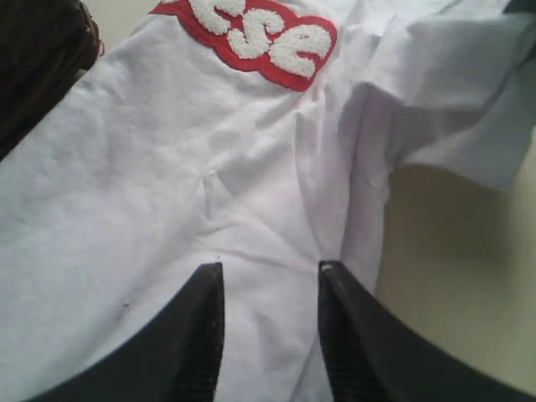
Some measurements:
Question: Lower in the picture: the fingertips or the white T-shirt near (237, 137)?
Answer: the fingertips

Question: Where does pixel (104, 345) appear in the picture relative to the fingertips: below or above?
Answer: below

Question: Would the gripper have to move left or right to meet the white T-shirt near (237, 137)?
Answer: left

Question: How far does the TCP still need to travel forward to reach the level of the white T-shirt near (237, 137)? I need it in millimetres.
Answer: 161

